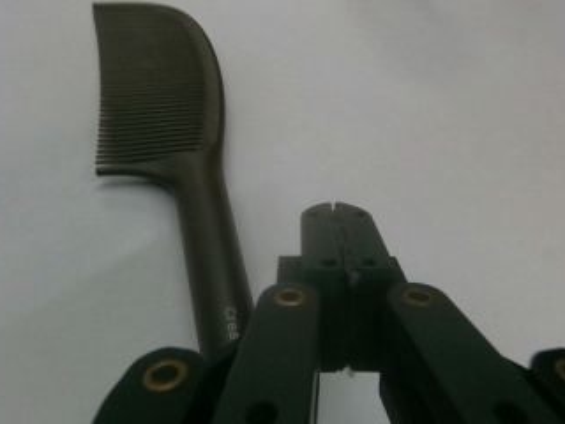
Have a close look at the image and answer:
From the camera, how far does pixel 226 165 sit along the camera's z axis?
16.8cm

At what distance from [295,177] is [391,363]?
0.366ft

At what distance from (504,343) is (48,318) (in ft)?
0.571

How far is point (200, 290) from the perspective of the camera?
12.0 centimetres

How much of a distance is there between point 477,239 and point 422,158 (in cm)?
5.0

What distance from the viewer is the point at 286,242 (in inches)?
6.18

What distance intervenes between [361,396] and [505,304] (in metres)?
0.084

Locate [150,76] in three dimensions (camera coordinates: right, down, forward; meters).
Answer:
(-0.058, -0.060, 0.172)

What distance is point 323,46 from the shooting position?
22.4 centimetres

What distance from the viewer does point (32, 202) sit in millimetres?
140

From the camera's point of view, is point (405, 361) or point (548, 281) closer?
point (405, 361)

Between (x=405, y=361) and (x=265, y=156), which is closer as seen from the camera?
(x=405, y=361)

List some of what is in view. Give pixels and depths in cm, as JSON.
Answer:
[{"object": "comb", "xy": [177, 159], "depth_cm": 15.0}]

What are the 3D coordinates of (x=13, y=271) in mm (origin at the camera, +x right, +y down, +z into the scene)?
(-88, 19, 128)

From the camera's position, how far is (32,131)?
0.153 m

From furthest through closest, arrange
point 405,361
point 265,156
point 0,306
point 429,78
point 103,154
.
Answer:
point 429,78, point 265,156, point 103,154, point 0,306, point 405,361

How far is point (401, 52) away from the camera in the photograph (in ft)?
0.792

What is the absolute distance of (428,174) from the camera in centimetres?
19.5
